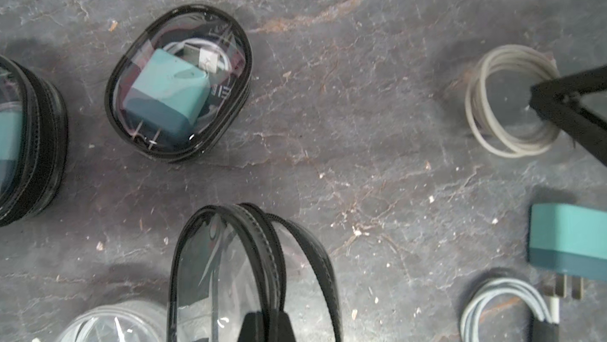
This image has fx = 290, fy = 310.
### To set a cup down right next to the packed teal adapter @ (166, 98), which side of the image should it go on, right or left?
left

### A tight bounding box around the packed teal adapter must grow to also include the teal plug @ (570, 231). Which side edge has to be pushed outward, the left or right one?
right

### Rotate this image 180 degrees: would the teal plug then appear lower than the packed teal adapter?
no

